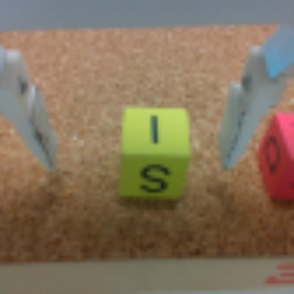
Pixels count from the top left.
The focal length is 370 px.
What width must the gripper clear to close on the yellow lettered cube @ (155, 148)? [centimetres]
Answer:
3.1 centimetres, roughly.
